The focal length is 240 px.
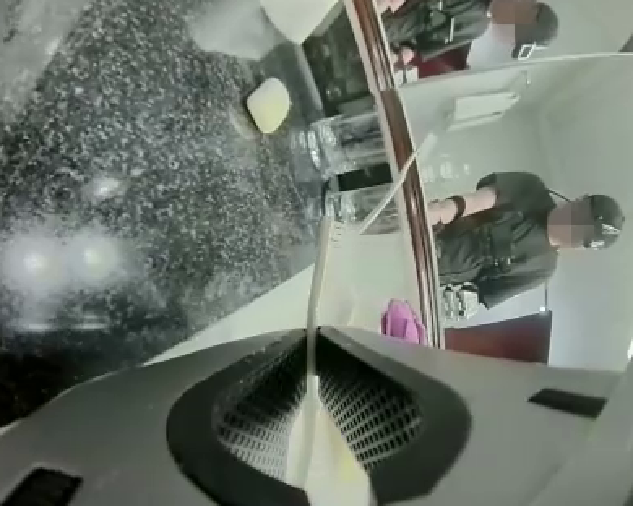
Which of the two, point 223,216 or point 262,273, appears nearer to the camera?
point 223,216

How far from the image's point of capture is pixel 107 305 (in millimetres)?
65

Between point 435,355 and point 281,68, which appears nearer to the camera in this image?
point 435,355

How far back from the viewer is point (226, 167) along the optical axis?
13.0 centimetres

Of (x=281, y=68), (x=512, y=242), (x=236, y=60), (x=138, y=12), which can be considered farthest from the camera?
(x=512, y=242)

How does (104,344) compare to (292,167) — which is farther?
(292,167)

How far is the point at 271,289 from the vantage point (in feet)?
0.548

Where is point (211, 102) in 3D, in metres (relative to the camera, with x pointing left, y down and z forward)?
(0.062, -0.086, 0.118)

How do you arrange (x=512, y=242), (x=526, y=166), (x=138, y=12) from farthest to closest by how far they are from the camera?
1. (x=526, y=166)
2. (x=512, y=242)
3. (x=138, y=12)

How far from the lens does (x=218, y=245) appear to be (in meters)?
0.120

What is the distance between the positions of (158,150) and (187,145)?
19mm

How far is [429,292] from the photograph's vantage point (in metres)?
0.369

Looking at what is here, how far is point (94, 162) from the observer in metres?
0.060

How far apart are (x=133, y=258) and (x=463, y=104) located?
4.670ft

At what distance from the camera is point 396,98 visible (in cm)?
33.2

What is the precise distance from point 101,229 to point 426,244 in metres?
0.380

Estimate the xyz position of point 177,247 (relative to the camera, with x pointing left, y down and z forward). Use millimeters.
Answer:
(58, -1, 95)

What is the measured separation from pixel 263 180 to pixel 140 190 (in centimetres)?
10.1

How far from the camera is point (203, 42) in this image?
107 millimetres

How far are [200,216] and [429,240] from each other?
0.339 m

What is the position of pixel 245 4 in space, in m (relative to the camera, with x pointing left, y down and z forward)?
(0.069, -0.234, 0.153)

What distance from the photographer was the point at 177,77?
92 mm
